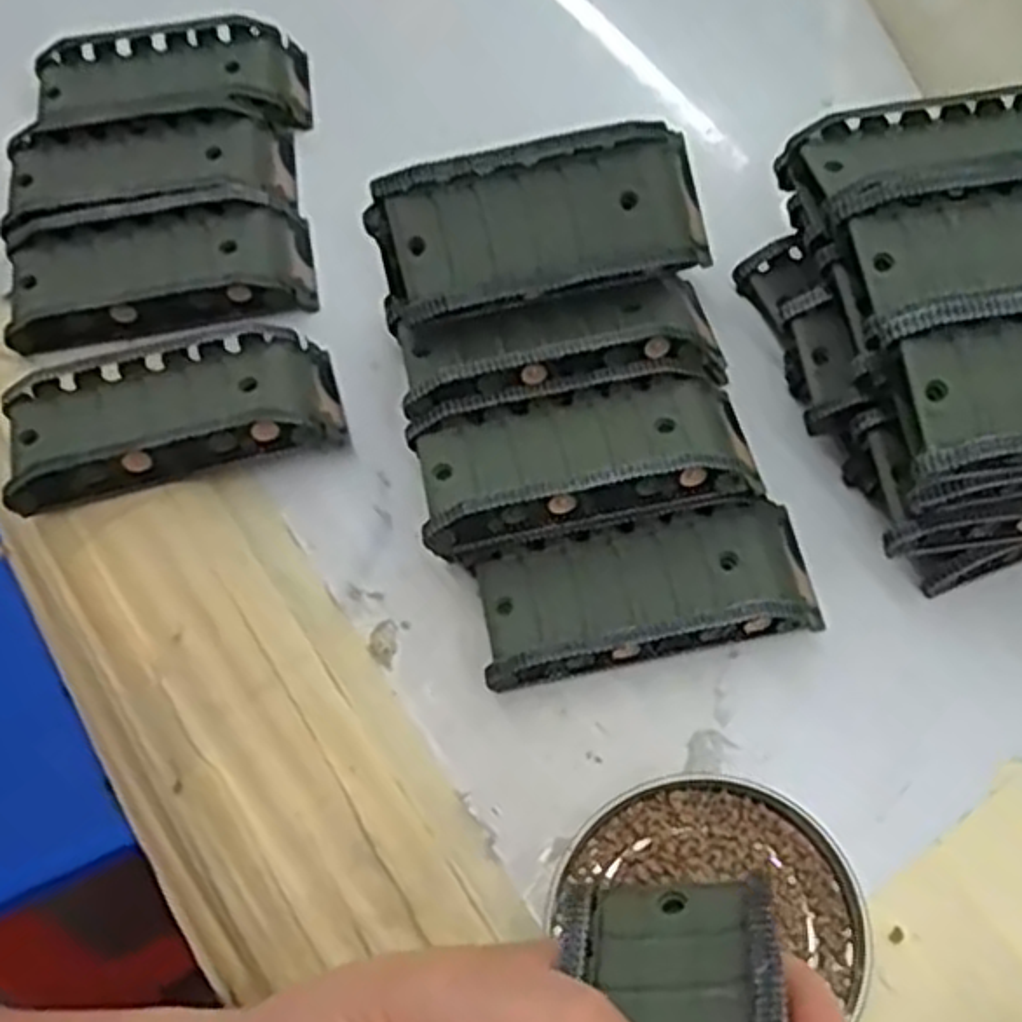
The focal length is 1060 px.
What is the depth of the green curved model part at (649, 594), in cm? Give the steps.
Edge pixels: (483, 619), (804, 558)
Physical size ≈ 9.4 cm
Apparent size = √((804 − 483)² + (619 − 558)²) = 327 px
Distance = focal length × physical size ÷ apparent size = 1060 × 9.4 ÷ 327 = 30.5 cm
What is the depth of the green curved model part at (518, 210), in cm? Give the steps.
Edge pixels: (380, 252), (696, 187)
Physical size ≈ 9.8 cm
Apparent size = √((696 − 380)² + (252 − 187)²) = 323 px
Distance = focal length × physical size ÷ apparent size = 1060 × 9.8 ÷ 323 = 32.2 cm
